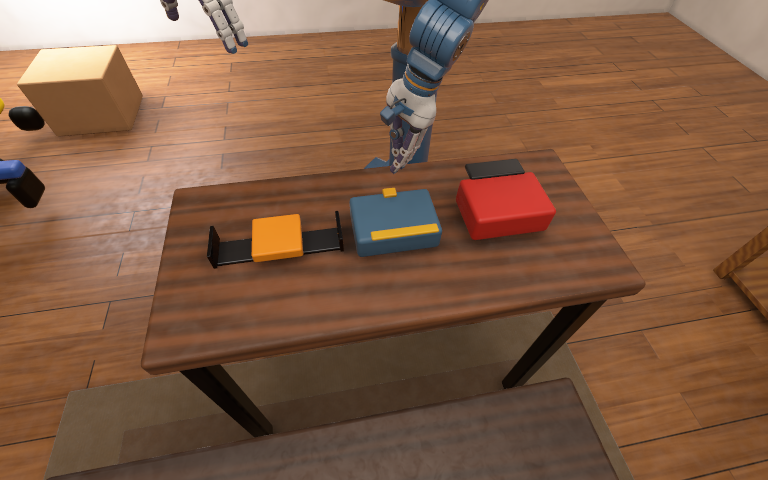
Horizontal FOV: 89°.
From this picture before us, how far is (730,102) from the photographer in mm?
2735

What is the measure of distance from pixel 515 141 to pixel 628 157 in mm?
671

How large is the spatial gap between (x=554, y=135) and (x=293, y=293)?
223.0 cm

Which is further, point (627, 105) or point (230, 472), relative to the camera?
point (627, 105)

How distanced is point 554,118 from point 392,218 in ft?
7.224

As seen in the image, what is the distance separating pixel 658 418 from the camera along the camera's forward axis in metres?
1.430

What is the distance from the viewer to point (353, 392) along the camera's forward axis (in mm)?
1434

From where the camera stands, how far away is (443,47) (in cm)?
53.6

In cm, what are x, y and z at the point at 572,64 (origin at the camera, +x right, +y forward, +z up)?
(145.6, 300.0, 135.6)

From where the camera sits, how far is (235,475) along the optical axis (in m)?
0.900

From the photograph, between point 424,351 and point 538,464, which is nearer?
point 538,464

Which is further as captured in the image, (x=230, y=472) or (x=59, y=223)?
(x=59, y=223)

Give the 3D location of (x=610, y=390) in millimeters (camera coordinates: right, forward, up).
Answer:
(867, 1487, -576)

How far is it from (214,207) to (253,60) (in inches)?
96.06

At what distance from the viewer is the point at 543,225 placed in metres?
0.849

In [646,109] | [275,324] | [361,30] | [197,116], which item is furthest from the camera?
[361,30]

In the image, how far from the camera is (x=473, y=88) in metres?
2.754

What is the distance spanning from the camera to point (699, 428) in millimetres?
1412

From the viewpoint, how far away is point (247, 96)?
8.588 ft

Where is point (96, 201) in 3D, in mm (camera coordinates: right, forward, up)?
(-1484, 2004, 199)

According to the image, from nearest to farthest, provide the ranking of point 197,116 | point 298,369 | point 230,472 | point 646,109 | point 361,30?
1. point 230,472
2. point 298,369
3. point 197,116
4. point 646,109
5. point 361,30

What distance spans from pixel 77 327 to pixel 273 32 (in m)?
2.589

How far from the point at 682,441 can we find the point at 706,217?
4.097 feet
